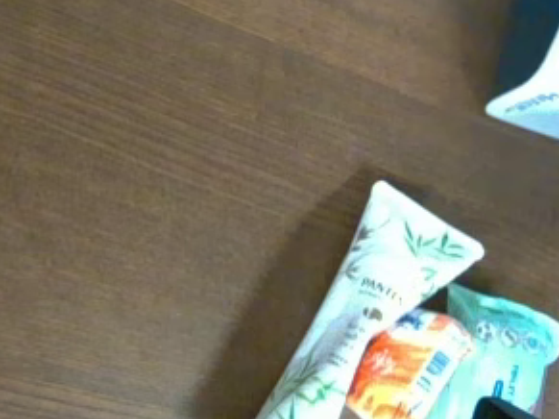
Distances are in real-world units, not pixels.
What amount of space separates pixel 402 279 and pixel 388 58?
0.150 m

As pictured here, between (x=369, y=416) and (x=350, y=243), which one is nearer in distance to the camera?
(x=369, y=416)

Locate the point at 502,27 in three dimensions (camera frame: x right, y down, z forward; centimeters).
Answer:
(15.3, -12.8, 47.5)

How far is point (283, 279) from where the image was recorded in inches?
16.07

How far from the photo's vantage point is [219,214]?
0.393 m

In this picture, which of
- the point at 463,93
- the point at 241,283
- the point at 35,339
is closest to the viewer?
the point at 35,339

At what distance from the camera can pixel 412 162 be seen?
446 millimetres

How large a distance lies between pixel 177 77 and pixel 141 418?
0.211 meters

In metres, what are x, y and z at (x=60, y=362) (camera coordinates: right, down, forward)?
(-0.130, 0.091, 0.353)

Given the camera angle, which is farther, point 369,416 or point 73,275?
point 369,416

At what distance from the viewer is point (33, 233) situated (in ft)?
1.144

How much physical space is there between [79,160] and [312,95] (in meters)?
0.157

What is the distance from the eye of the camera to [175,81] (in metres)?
0.384

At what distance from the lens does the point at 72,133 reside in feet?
1.179

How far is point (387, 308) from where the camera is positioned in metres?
0.395

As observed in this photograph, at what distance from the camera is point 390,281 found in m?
0.399

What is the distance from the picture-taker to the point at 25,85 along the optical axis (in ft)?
1.147

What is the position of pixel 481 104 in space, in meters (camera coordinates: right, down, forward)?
(0.137, -0.073, 0.467)

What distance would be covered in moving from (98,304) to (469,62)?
30.3 cm

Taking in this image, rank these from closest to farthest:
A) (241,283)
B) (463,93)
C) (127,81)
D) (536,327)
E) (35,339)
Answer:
(35,339)
(127,81)
(241,283)
(536,327)
(463,93)

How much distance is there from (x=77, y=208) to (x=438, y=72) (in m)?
0.263

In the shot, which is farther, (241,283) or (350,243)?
(350,243)

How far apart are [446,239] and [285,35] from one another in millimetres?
165
